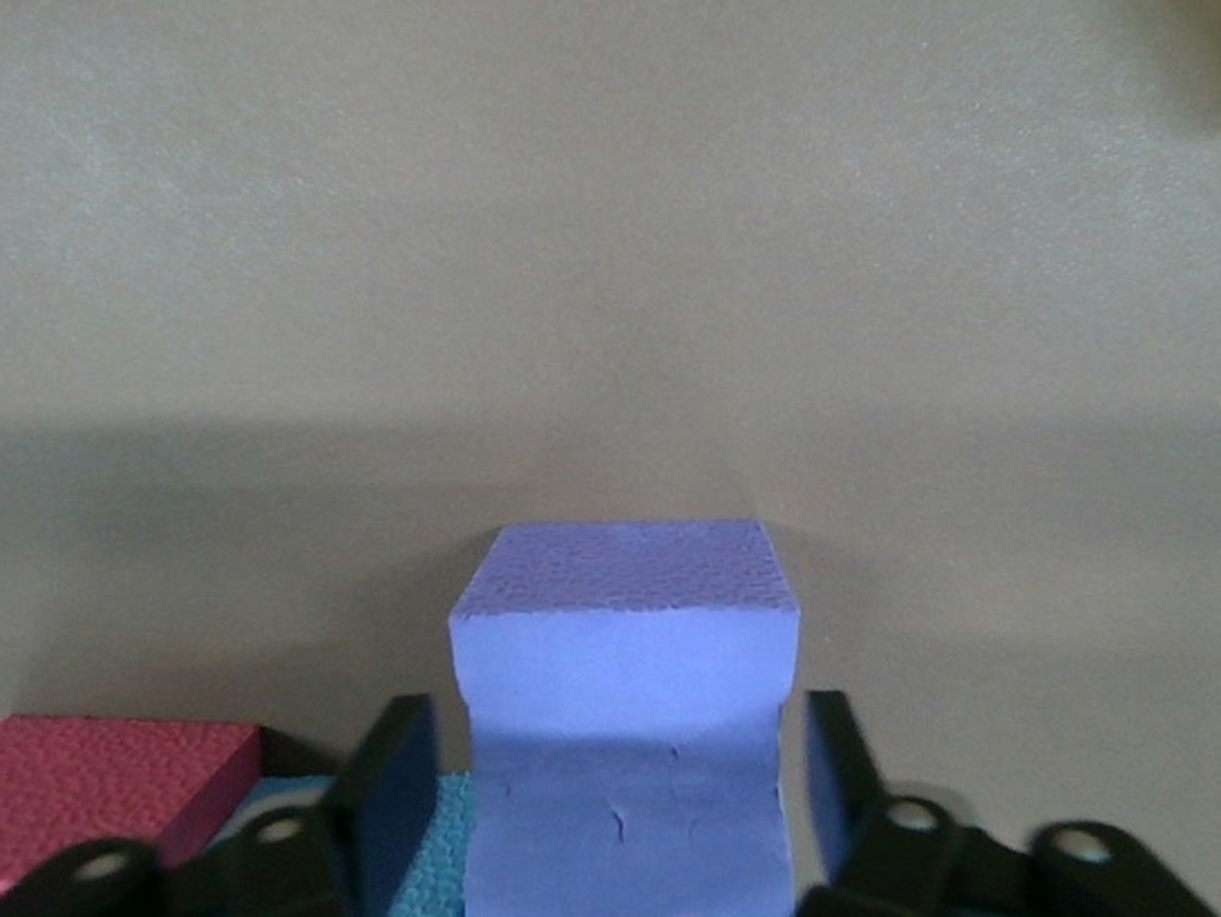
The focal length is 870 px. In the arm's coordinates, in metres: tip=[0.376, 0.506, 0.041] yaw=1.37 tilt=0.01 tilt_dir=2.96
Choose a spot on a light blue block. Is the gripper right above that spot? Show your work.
Light blue block: at (437, 877)
Spot straight below the gripper: (619, 726)
Gap right in the image ≈ -0.039 m
Gap up in the image ≈ -0.039 m
Image right, in the arm's axes = (cos(yaw), sin(yaw)) = (cos(1.37), sin(1.37)) = (0.199, 0.980)
Image up, in the arm's axes = (-sin(yaw), cos(yaw)) = (-0.980, 0.199)
Move = gap right · image right + gap up · image up = -0.039 · (0.199, 0.980) + (-0.039) · (-0.980, 0.199) = (0.030, -0.046) m
Goal = tip + move = (0.376, 0.506) + (0.030, -0.046) = (0.406, 0.460) m
Length of the move = √(0.030² + (-0.046)²) = 0.055 m
Lined up (within 0.02 m)? 0.055 ≥ 0.02, so no
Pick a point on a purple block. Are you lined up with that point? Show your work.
Purple block: at (622, 698)
Spot straight below the gripper: (619, 726)
Gap right in the image ≈ 0.002 m
Gap up in the image ≈ 0.016 m
Image right, in the arm's axes = (cos(yaw), sin(yaw)) = (cos(1.37), sin(1.37)) = (0.199, 0.980)
Image up, in the arm's axes = (-sin(yaw), cos(yaw)) = (-0.980, 0.199)
Move = gap right · image right + gap up · image up = 0.002 · (0.199, 0.980) + 0.016 · (-0.980, 0.199) = (-0.015, 0.005) m
Goal = tip + move = (0.376, 0.506) + (-0.015, 0.005) = (0.361, 0.511) m
Length of the move = √((-0.015)² + 0.005²) = 0.016 m
Lined up (within 0.02 m)? 0.016 < 0.02, so yes
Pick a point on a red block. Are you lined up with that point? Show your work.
Red block: at (90, 788)
Spot straight below the gripper: (619, 726)
Gap right in the image ≈ -0.111 m
Gap up in the image ≈ -0.020 m
Image right, in the arm's axes = (cos(yaw), sin(yaw)) = (cos(1.37), sin(1.37)) = (0.199, 0.980)
Image up, in the arm's axes = (-sin(yaw), cos(yaw)) = (-0.980, 0.199)
Move = gap right · image right + gap up · image up = -0.111 · (0.199, 0.980) + (-0.020) · (-0.980, 0.199) = (-0.002, -0.113) m
Goal = tip + move = (0.376, 0.506) + (-0.002, -0.113) = (0.374, 0.393) m
Length of the move = √((-0.002)² + (-0.113)²) = 0.113 m
Lined up (within 0.02 m)? 0.113 ≥ 0.02, so no
